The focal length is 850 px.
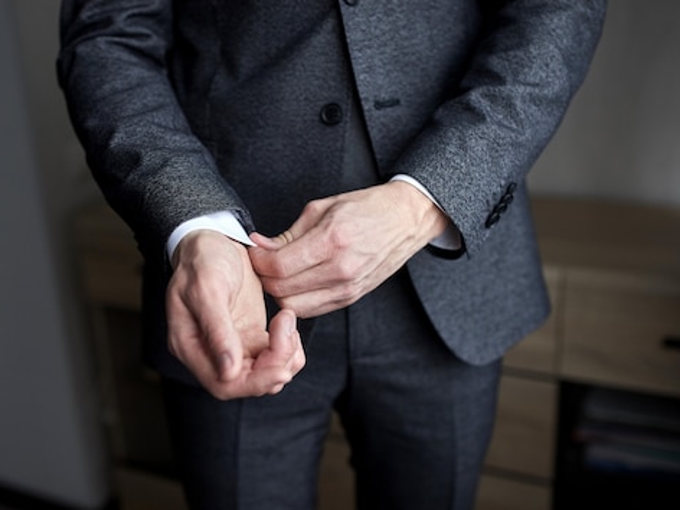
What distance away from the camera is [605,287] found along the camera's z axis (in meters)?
1.37

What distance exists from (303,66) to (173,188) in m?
0.20

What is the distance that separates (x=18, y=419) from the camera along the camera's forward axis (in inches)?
77.8

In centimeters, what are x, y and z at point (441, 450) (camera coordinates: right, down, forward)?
(11, 22, 96)

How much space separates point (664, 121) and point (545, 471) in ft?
2.29

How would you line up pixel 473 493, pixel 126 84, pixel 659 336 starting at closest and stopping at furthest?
pixel 126 84 < pixel 473 493 < pixel 659 336

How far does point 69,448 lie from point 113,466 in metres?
0.11

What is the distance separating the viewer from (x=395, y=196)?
2.42ft

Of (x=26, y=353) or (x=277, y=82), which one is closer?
(x=277, y=82)

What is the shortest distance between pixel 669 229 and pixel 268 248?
41.5 inches

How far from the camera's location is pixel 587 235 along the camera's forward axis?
1532 millimetres

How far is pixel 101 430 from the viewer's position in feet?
6.41

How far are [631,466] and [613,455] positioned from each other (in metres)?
0.03

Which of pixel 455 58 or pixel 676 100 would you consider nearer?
pixel 455 58

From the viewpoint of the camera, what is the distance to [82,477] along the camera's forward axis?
195 cm

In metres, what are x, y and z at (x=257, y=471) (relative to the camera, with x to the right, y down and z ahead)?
(-0.09, 0.24, 0.94)

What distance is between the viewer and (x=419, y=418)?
0.94 m

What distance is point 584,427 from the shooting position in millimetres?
1519

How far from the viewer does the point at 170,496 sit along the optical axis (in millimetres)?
1865

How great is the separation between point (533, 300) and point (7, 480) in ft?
5.25

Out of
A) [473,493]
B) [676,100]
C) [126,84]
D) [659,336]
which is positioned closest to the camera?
[126,84]

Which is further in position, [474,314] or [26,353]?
[26,353]

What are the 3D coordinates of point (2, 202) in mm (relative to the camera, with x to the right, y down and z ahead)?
(-719, -112, 1782)
